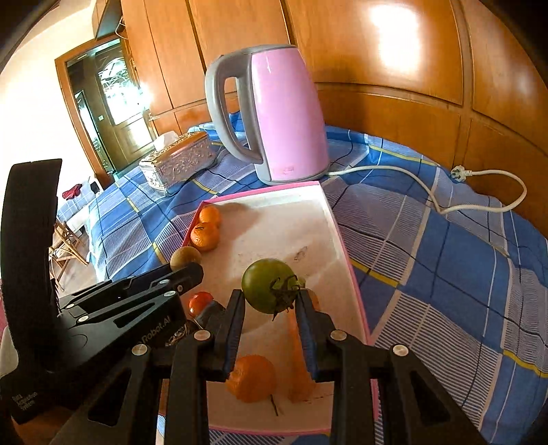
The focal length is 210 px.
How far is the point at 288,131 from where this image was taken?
0.942ft

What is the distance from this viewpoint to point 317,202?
0.975 feet

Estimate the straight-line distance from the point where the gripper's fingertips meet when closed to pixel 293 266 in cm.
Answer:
10.7

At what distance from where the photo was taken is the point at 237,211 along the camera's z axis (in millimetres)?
327

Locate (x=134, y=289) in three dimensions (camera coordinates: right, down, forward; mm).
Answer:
(-105, 39, 137)

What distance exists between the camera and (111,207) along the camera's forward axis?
50.7 cm

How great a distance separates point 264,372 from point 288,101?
32.4cm

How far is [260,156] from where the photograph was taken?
32.3cm

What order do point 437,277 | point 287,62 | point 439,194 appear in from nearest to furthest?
point 437,277
point 287,62
point 439,194

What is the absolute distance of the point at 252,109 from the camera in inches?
10.49

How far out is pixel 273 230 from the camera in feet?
0.922

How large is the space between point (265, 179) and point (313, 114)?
13.9 centimetres

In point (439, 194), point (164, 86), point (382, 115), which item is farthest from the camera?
point (164, 86)

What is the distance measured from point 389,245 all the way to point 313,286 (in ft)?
0.358

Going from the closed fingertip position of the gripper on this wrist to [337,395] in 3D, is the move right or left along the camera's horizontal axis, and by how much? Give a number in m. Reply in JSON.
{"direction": "right", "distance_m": 0.021}

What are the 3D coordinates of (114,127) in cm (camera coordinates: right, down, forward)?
(-288.0, -206.3, 270.2)

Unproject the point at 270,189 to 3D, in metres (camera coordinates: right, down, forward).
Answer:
(0.001, -0.073, 0.309)

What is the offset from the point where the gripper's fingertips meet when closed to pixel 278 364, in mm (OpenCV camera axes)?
(7, 72, 30)

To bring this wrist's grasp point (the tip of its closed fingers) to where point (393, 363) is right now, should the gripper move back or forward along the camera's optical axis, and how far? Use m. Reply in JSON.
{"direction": "back", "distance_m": 0.072}

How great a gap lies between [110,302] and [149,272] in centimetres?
4.4

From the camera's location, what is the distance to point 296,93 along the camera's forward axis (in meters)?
0.252

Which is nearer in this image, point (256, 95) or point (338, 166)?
point (256, 95)

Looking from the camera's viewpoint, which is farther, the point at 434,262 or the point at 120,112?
the point at 120,112

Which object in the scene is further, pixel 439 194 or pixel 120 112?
pixel 120 112

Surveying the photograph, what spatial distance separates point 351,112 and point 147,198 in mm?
540

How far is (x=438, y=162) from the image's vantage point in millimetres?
308

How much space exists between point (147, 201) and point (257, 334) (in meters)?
0.449
